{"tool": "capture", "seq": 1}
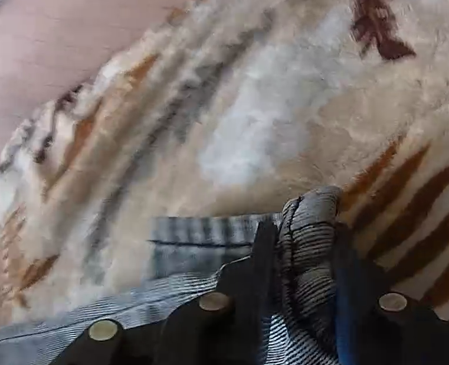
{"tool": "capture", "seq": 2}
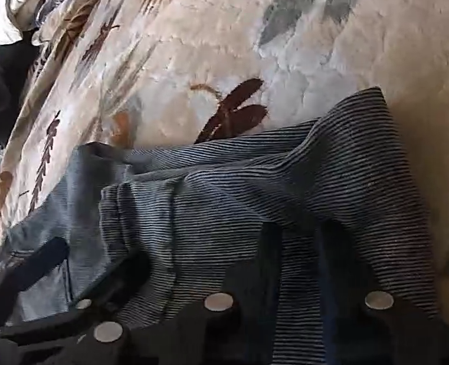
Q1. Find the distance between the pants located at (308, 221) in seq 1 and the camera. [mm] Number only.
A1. 124

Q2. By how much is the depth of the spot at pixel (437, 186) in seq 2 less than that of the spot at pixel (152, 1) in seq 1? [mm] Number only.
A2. 278

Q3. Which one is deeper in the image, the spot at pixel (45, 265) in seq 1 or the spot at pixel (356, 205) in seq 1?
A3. spot at pixel (45, 265) in seq 1

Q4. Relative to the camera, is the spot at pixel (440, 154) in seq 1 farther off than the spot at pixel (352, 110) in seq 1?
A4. no

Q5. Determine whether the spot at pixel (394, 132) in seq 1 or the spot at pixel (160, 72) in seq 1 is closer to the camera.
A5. spot at pixel (394, 132) in seq 1

